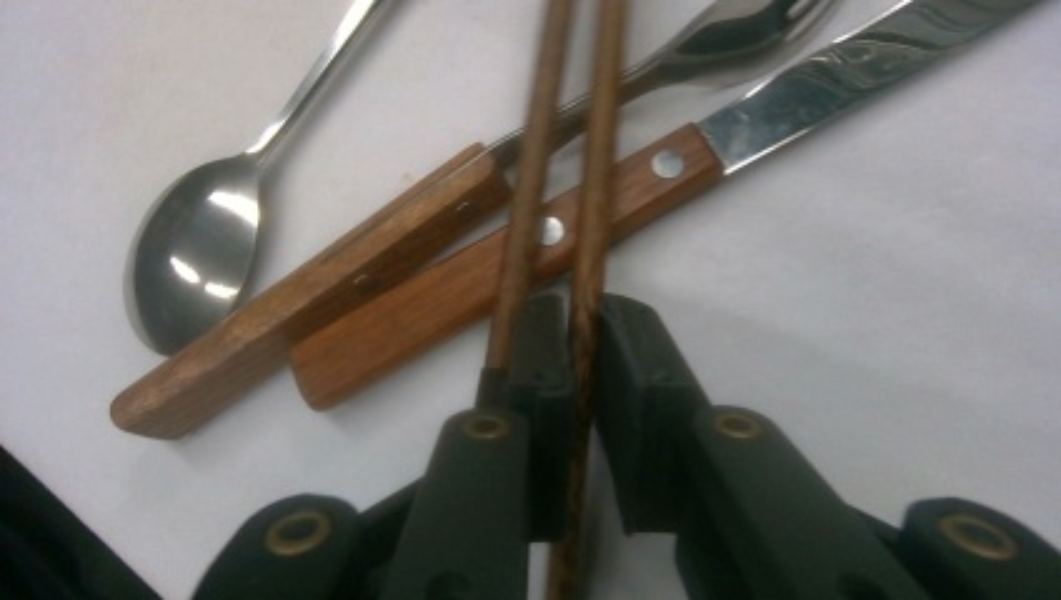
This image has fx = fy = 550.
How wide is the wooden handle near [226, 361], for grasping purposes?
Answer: Somewhere near 13 millimetres.
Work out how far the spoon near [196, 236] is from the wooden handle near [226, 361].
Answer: Straight line: 41 millimetres.
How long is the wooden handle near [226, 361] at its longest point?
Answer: 97 millimetres or so.
